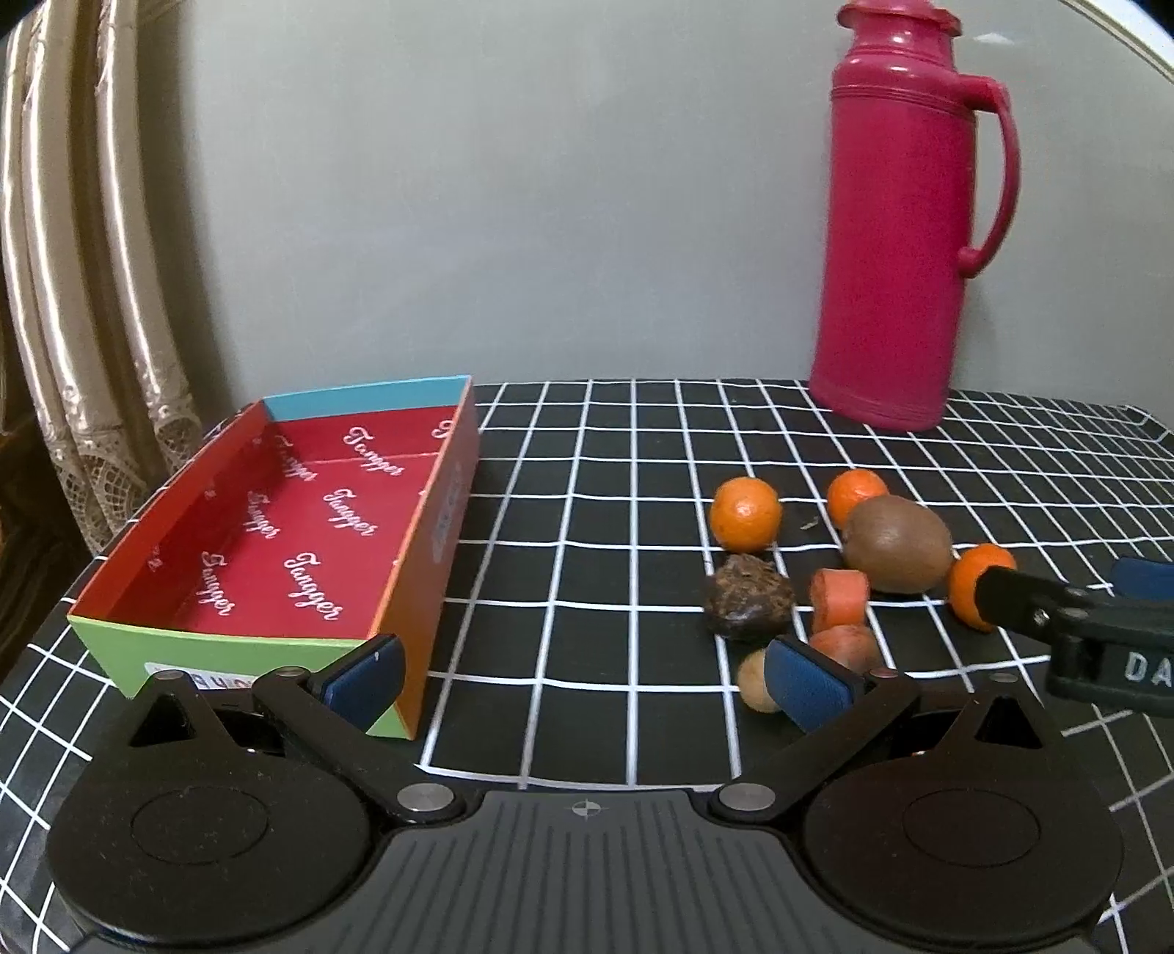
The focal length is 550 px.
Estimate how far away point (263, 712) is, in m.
0.078
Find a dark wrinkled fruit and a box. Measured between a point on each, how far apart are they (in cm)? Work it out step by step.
Dark wrinkled fruit: at (748, 604), depth ≈ 22.4 cm
Box: at (307, 531), depth ≈ 30.7 cm
Offset across the image ≈ 24.2 cm
Depth offset = 30.7 - 22.4 = 8.3 cm
Straight-line distance = √(offset across the image² + depth offset²) = √(24.2² + 8.3²) = 25.6 cm
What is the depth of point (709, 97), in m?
0.376
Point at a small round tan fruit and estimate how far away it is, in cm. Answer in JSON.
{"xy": [748, 671], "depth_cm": 19.5}
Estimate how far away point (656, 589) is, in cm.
26.5
